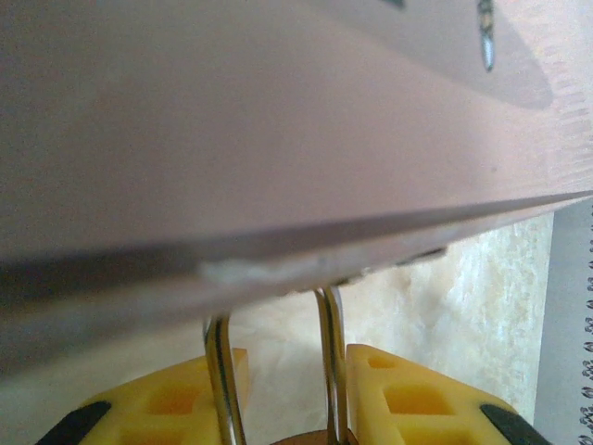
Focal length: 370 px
Camera distance of point (119, 356)? No need to be exact. -> Approximately 94 mm
What's farther from the viewpoint: point (577, 251) or point (272, 316)? -> Point (577, 251)
Estimate, in the real 3D scene, the distance from point (119, 356) to point (577, 251). No need to be exact. -> Approximately 662 mm
